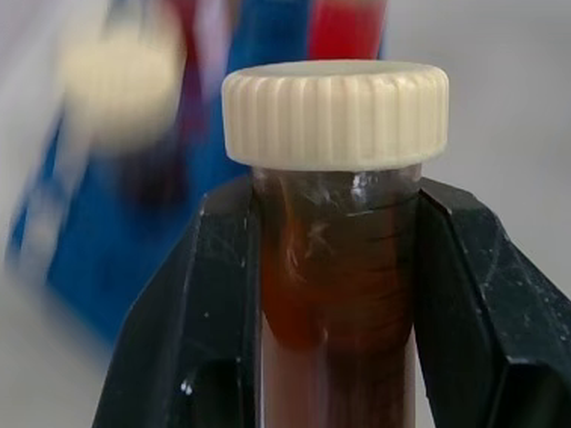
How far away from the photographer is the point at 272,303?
89mm

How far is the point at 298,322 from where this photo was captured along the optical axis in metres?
0.09

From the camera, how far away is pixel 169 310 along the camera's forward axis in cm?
6.6

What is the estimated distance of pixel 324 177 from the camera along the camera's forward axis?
0.08 metres

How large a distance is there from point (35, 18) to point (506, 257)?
0.29 meters

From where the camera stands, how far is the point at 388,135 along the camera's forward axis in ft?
0.26

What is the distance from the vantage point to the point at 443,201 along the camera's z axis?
83 mm

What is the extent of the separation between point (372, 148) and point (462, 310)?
2.3 cm

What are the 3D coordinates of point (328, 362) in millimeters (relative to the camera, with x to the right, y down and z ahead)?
(6, 21, 89)

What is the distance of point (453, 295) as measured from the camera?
0.07 meters

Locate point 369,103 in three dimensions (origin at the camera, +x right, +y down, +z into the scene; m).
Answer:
(0.011, -0.014, 0.077)

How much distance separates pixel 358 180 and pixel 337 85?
13 mm

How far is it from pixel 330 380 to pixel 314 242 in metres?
0.02

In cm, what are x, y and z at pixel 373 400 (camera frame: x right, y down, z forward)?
(1.3, 2.7, 9.1)

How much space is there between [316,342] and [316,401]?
1.0 centimetres

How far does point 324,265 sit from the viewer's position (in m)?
0.08

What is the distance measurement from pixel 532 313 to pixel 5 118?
264mm

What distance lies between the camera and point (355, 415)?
0.09 metres
